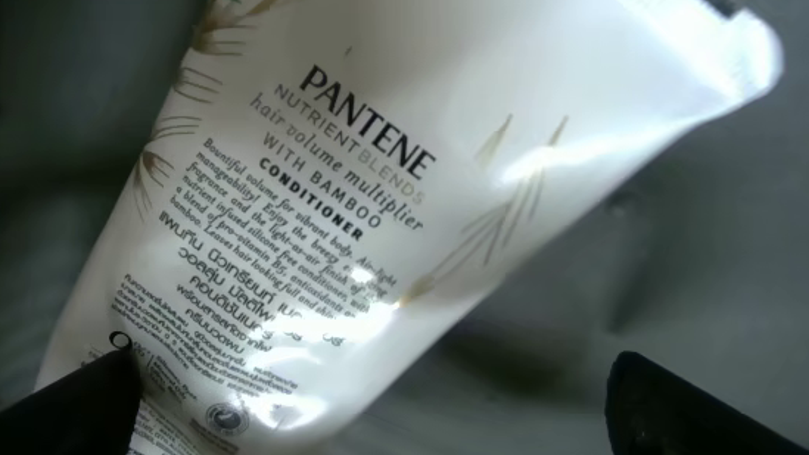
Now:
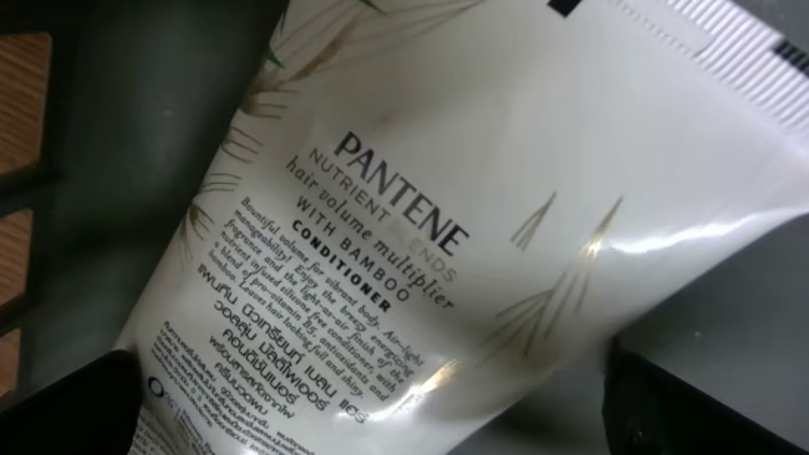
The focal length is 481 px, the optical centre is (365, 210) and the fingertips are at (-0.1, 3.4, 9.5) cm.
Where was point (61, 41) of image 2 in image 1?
out of view
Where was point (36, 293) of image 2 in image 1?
out of view
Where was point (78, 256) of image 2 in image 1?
[24, 201]
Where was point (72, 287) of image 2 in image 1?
[21, 235]
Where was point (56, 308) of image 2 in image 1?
[5, 256]
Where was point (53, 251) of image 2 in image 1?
out of view
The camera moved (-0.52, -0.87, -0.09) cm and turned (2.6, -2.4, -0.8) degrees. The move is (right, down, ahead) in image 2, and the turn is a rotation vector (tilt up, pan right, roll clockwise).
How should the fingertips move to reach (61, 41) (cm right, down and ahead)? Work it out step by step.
In image 1: out of view, so can't triangulate
Estimated depth ≈ 7.8 cm
Right of the camera = (x − centre x) × depth ÷ focal length = (61 − 365) × 7.8 ÷ 481 = -4.9 cm
Down from the camera = (y − centre y) × depth ÷ focal length = (41 − 210) × 7.8 ÷ 481 = -2.7 cm
Offset = (right, down, depth) − fingertips = (-4.9, -2.7, 7.8) − (-0.1, 3.4, 9.5) = (-4.8, -6.1, -1.7) cm
Between the fingers? no
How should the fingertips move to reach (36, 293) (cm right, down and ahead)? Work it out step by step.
In image 1: out of view, so can't triangulate
Estimated depth ≈ 11.0 cm
Right of the camera = (x − centre x) × depth ÷ focal length = (36 − 365) × 11.0 ÷ 481 = -7.5 cm
Down from the camera = (y − centre y) × depth ÷ focal length = (293 − 210) × 11.0 ÷ 481 = 1.9 cm
Offset = (right, down, depth) − fingertips = (-7.5, 1.9, 11.0) − (-0.1, 3.4, 9.5) = (-7.4, -1.5, 1.5) cm
Between the fingers? no
